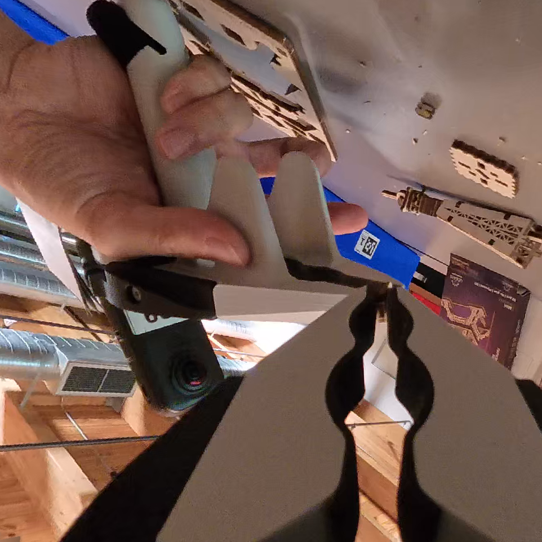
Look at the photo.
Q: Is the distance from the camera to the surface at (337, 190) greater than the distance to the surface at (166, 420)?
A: no
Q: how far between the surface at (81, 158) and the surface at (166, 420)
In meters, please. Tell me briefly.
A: They're about 4.882 meters apart.
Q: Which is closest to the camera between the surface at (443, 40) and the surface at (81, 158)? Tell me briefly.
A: The surface at (443, 40) is closer.
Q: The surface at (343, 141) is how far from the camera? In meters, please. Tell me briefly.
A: Roughly 0.274 meters from the viewpoint.
